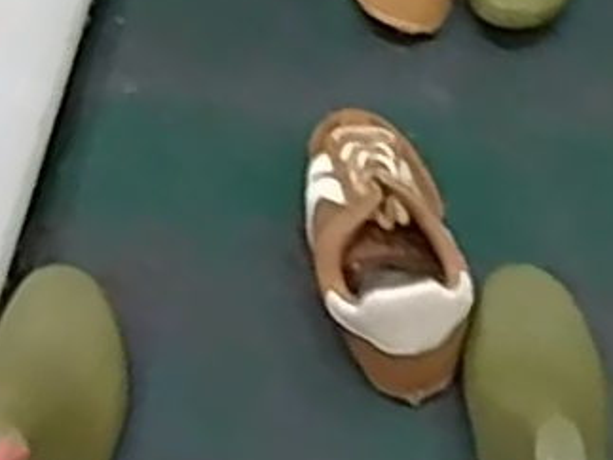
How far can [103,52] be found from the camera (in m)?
0.910

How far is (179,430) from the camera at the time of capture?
2.211ft

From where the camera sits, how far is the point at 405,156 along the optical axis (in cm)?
79.4

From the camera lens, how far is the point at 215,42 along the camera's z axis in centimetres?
91.9

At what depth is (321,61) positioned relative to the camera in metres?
0.911

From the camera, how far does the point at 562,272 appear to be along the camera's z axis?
777 mm

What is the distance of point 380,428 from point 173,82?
12.73 inches

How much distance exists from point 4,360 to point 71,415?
5.7 cm

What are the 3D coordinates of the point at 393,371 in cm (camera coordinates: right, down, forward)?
(4.8, 7.9, 69.7)

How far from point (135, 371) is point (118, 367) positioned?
0.050 feet

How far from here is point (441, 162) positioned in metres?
0.843

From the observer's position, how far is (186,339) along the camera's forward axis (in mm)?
718

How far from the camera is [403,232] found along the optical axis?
0.747 m

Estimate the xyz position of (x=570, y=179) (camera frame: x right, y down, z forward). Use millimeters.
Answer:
(176, -33, 845)

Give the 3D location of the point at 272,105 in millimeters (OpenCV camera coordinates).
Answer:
(-25, -88, 889)
